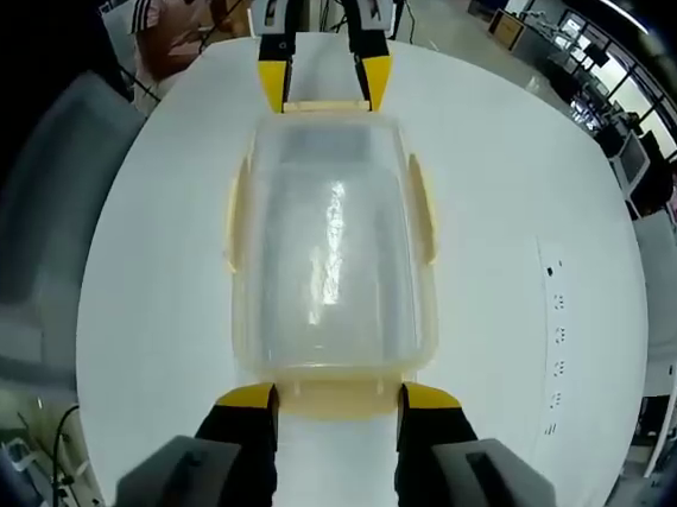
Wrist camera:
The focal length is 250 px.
### Please report the distance between the lens and the spot at column 215, row 268. (in inches) No need to be exact.
I'd estimate 8 in.

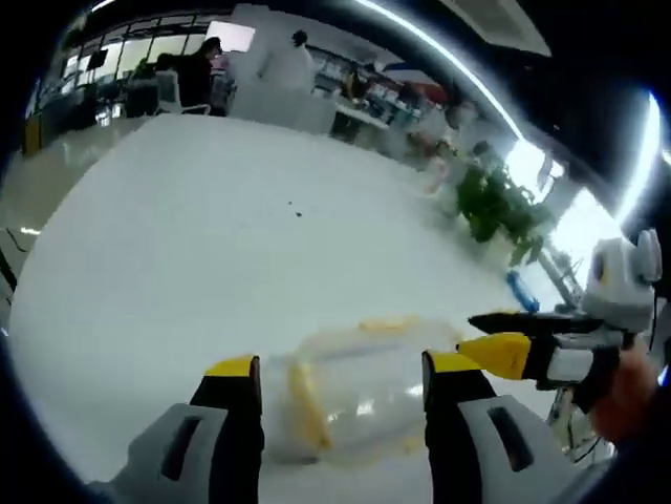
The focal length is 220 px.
### Please report the distance between the lens and the spot at column 421, row 183. (in inches) No need to be exact.
I'd estimate 32 in.

